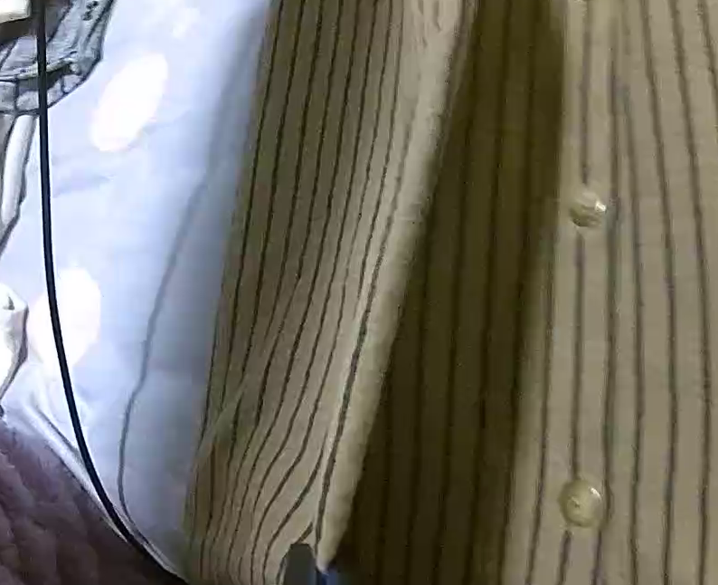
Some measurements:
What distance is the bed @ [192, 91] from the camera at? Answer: Its depth is about 14.8 inches.
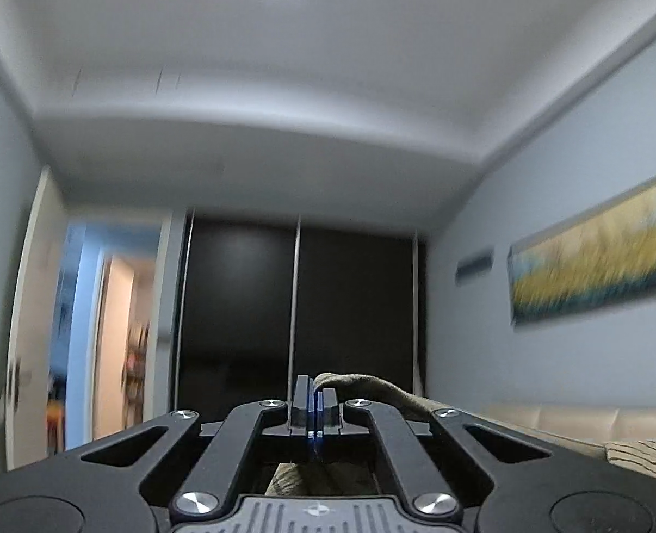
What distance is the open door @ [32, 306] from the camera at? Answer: Its depth is about 65.7 inches.
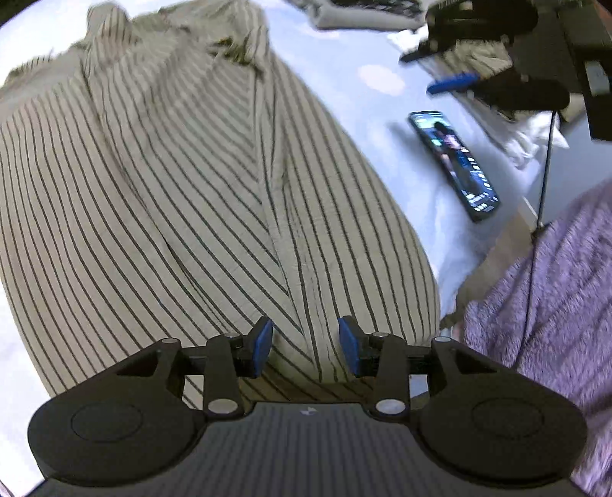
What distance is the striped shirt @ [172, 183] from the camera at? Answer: Its depth is about 7.9 inches.
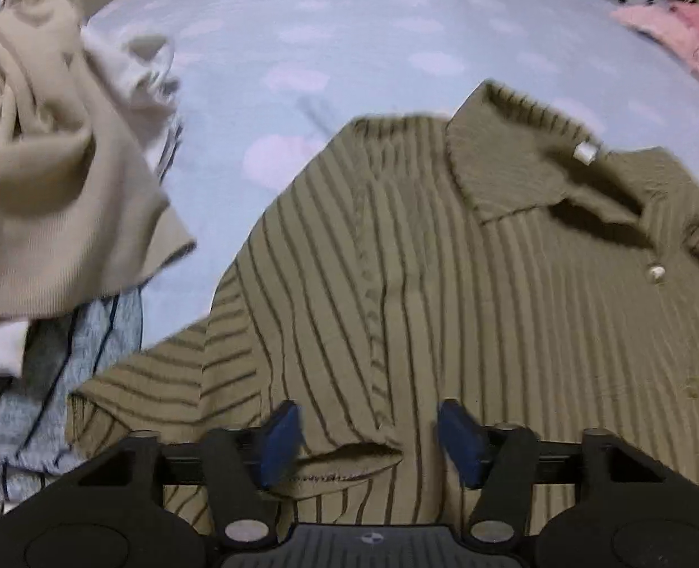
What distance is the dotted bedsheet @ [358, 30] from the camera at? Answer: Its depth is about 19.6 inches.
